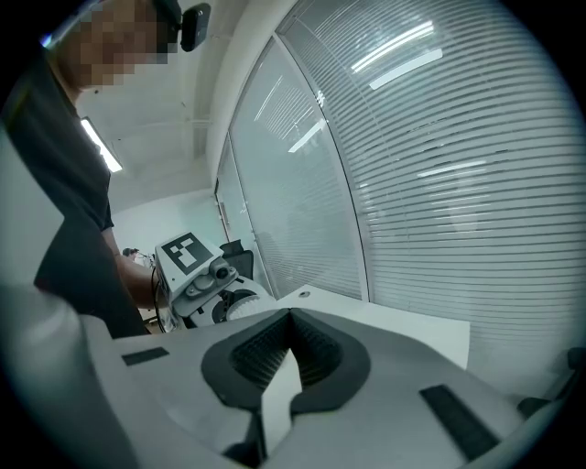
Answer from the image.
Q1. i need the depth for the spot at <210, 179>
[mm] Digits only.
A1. 2689

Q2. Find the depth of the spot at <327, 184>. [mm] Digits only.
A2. 538

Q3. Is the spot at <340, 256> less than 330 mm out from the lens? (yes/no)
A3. no

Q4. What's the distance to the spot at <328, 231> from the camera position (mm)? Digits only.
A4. 606

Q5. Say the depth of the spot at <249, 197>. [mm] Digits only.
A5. 1189

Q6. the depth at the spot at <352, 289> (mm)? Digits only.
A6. 573

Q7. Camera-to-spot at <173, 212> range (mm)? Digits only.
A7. 2298

